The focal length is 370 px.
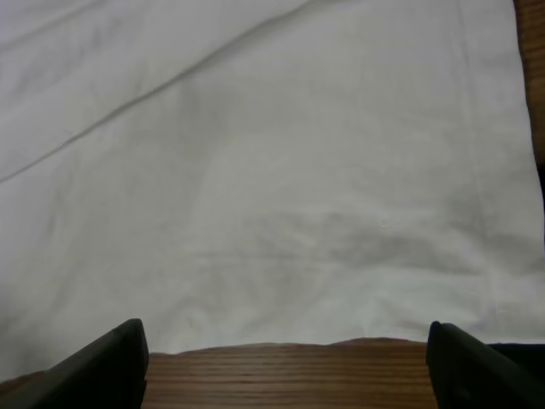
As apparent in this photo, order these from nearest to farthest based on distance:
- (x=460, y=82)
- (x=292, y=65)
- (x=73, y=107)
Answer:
(x=460, y=82), (x=292, y=65), (x=73, y=107)

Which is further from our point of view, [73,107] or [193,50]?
[73,107]

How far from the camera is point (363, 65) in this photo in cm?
17.4

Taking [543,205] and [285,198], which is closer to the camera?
[543,205]

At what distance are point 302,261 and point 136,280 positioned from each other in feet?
0.399

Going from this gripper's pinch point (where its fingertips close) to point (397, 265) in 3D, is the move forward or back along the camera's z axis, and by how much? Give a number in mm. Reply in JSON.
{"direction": "forward", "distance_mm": 100}

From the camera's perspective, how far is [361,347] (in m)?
0.216

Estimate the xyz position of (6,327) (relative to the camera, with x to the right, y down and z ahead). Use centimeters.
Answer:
(-22.4, 10.4, 32.4)

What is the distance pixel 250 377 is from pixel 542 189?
0.680ft

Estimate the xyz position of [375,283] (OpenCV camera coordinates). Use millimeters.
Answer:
(57, 44, 202)

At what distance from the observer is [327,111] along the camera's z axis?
0.608ft

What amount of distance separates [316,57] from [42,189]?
0.210 meters

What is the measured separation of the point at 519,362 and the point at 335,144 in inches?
5.88

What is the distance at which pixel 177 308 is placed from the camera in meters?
0.255

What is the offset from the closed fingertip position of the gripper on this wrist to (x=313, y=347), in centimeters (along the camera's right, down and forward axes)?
(2.0, 5.4, 13.3)

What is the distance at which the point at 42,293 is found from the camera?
29.7 centimetres

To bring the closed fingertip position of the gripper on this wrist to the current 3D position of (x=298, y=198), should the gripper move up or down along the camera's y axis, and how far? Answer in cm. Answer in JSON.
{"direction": "up", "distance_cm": 3.8}

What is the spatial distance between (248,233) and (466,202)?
12.0cm

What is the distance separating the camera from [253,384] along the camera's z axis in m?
0.252

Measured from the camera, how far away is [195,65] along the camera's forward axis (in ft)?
0.664

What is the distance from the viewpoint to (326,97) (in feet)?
0.603

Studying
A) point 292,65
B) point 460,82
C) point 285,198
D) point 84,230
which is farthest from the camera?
point 84,230

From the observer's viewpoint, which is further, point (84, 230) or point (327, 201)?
point (84, 230)

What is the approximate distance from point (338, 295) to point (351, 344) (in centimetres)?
3.3

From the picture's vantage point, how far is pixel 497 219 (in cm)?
17.1

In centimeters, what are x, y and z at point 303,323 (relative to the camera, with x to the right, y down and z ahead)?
(1.9, 7.3, 22.5)

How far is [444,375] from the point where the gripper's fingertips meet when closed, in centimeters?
3.7
